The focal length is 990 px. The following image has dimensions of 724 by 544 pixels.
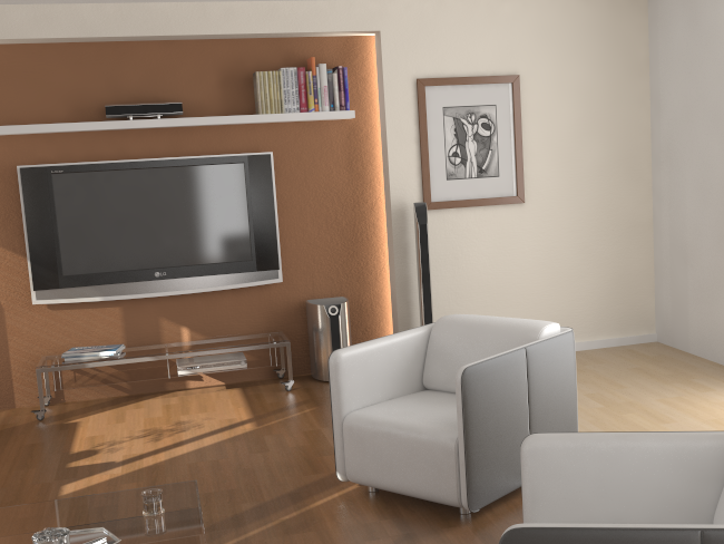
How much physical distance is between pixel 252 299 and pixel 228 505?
2.53 m

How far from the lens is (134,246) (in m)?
6.56

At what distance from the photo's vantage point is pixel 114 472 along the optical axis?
16.7 feet

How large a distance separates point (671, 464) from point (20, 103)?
4959 millimetres

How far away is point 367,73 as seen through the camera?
6.84 meters

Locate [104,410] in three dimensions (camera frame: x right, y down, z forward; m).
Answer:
(-1.62, 0.88, 6.36)

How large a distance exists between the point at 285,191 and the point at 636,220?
255 centimetres

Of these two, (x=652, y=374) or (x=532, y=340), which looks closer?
(x=532, y=340)

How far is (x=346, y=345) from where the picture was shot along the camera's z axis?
6.68 meters

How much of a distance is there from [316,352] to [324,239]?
80cm

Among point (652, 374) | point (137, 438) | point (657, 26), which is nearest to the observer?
point (137, 438)

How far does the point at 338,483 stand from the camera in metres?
4.65

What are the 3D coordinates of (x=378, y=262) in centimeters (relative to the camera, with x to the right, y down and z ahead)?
(12, -7, 700)

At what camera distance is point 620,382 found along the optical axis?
6.10 m

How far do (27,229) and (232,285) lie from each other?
4.34ft

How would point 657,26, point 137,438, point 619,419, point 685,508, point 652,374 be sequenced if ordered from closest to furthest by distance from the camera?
1. point 685,508
2. point 619,419
3. point 137,438
4. point 652,374
5. point 657,26

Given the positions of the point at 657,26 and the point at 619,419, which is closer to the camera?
the point at 619,419

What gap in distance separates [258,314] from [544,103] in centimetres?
247

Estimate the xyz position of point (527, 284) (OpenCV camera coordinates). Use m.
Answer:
(1.18, 0.09, 6.98)

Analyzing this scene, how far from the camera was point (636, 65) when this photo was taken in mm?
6976

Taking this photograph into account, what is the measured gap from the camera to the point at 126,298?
659 cm

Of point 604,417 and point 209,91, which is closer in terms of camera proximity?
point 604,417

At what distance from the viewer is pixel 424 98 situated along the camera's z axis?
262 inches
